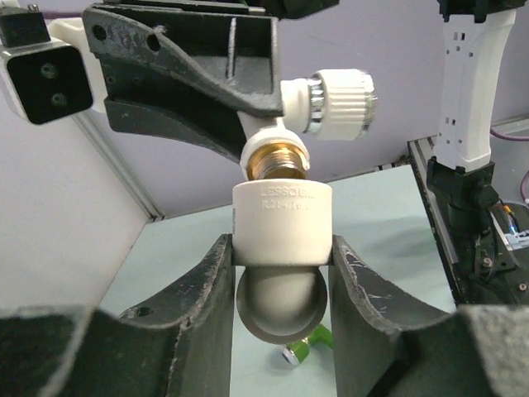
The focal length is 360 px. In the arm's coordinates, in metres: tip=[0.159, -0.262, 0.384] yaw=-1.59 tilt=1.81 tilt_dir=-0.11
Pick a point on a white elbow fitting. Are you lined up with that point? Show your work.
White elbow fitting: pixel (282, 207)
Where the gripper would land, going straight down: (287, 241)
Offset right in the picture ≈ 0.009 m
Offset up in the picture ≈ -0.015 m (measured in the arm's xy plane; from this camera angle, the point appears above the landing spot)
Picture right, in the arm's axes = (cos(yaw), sin(yaw)) = (cos(-1.59), sin(-1.59)) = (-0.019, -1.000)
Picture up, in the arm's axes = (-sin(yaw), cos(yaw)) = (1.000, -0.019)
Move = offset right * picture right + offset up * picture up = 0.009 * (-0.019, -1.000) + (-0.015) * (1.000, -0.019) = (-0.015, -0.009) m
Goal = tip + move = (0.159, -0.262) + (-0.015, -0.009) = (0.144, -0.271) m
Distance to move = sqrt((-0.015)^2 + (-0.009)^2) = 0.017 m
Lined up (within 0.02 m)? 0.017 < 0.02, so yes
